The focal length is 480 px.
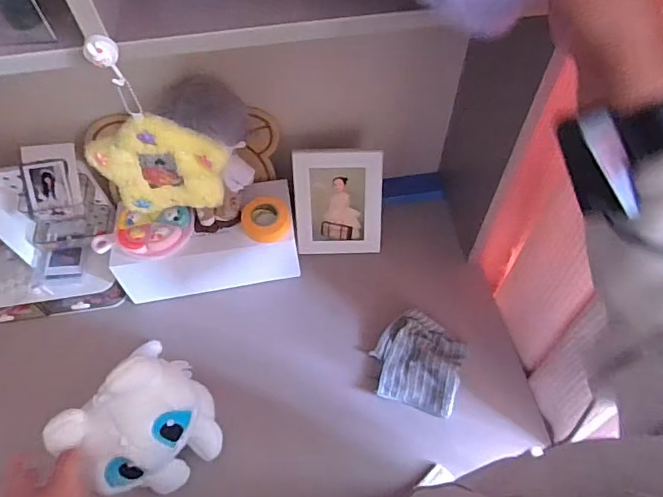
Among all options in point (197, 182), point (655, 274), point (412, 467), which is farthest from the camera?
point (412, 467)

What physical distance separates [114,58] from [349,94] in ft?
1.593

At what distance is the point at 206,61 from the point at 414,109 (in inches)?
14.00

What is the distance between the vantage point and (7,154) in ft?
2.420

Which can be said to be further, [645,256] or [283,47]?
[283,47]

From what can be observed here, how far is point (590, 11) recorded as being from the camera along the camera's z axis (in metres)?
0.276

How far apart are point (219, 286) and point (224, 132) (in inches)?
11.78

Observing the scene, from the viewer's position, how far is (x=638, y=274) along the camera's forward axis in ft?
1.034

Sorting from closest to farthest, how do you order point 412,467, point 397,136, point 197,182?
point 197,182
point 412,467
point 397,136

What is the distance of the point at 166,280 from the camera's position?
2.555 ft

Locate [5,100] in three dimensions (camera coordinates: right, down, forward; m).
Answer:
(-0.503, -0.230, 0.713)

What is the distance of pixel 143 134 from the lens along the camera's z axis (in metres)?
0.458

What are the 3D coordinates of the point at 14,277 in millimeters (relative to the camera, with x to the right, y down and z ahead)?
(-497, 42, 751)

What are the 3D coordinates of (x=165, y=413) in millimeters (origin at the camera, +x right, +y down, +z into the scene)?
(-182, 177, 538)

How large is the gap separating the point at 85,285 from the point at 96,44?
1.635 feet

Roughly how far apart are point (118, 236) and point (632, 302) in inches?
26.31

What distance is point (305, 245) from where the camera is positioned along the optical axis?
0.836 metres

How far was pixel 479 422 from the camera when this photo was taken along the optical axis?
2.266 ft

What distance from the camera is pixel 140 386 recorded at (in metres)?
0.530

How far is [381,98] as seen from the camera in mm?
809

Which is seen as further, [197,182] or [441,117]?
[441,117]

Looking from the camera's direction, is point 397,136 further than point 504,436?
Yes

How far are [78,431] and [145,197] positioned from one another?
0.253 metres
